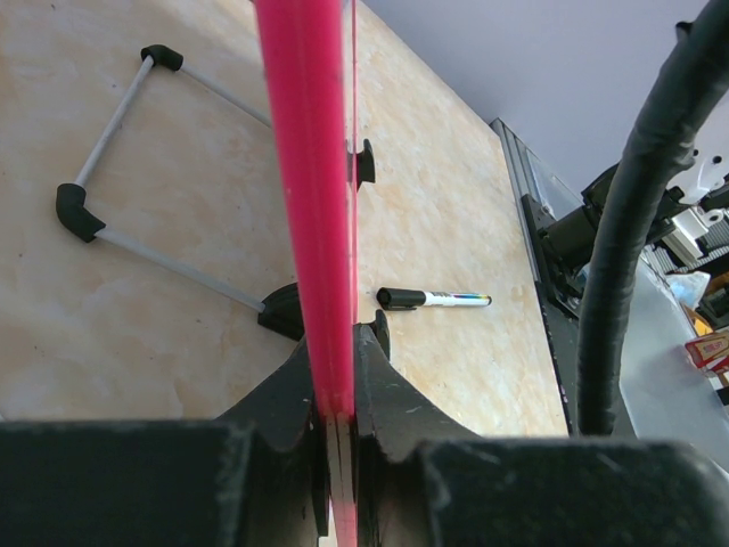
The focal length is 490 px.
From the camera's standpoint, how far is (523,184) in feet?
2.378

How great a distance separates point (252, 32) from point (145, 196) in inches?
8.90

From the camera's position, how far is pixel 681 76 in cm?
7.4

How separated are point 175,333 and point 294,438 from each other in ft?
0.484

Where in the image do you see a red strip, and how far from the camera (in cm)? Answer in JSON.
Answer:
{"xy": [311, 171], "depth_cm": 5.4}

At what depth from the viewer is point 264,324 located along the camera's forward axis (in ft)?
0.776

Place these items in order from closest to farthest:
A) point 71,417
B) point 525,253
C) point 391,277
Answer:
point 71,417 → point 391,277 → point 525,253

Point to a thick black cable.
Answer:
(633, 206)

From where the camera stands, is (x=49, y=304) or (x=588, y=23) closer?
(x=49, y=304)

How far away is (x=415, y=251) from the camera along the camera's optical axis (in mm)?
390

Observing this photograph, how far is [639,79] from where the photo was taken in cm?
76.6

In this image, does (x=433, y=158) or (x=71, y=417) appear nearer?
(x=71, y=417)

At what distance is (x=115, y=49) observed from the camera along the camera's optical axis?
26.4 cm

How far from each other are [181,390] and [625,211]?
166mm

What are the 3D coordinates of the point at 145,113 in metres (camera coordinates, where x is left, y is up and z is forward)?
(0.117, 0.085, 0.255)

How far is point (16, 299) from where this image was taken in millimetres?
164

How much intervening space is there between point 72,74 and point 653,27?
0.775 m

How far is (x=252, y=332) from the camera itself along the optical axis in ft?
0.756

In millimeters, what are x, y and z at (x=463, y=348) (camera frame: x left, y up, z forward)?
(-71, -54, 363)
